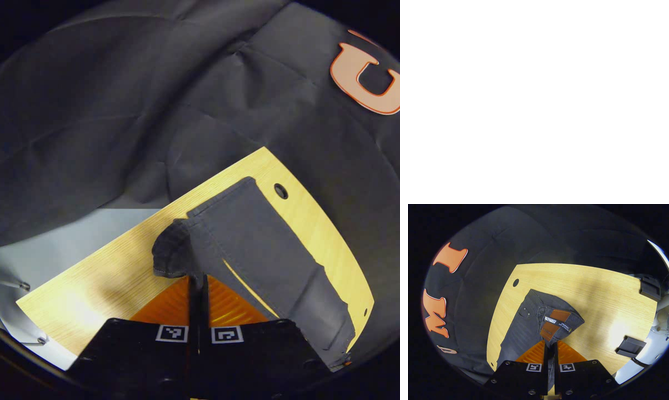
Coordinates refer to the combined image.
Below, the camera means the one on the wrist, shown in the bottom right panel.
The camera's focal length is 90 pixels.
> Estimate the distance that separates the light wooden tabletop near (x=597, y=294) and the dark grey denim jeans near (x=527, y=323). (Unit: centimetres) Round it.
25 centimetres.
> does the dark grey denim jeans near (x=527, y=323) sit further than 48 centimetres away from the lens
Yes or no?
No.
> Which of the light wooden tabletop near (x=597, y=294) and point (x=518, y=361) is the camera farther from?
The light wooden tabletop near (x=597, y=294).
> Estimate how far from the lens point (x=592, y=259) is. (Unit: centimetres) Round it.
60 centimetres.
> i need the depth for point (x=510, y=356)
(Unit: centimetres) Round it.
30 centimetres.
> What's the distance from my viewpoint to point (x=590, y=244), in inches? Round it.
17 inches.
